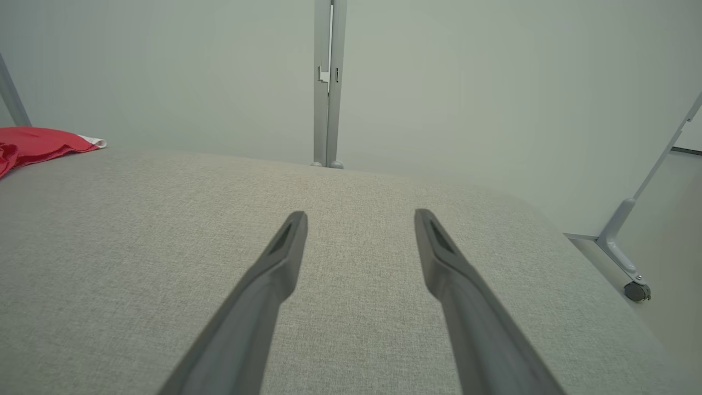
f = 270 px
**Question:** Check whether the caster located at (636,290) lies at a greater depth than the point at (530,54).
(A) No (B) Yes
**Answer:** (B)

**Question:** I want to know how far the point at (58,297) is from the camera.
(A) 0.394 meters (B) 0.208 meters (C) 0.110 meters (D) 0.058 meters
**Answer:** (B)

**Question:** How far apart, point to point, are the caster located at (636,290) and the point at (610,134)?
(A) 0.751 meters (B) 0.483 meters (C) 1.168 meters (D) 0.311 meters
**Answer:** (B)

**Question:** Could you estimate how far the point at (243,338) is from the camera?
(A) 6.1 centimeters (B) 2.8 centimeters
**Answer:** (A)

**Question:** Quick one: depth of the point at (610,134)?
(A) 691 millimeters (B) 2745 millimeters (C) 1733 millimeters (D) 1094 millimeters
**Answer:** (A)

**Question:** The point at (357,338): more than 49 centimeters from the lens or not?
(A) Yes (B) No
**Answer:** (B)

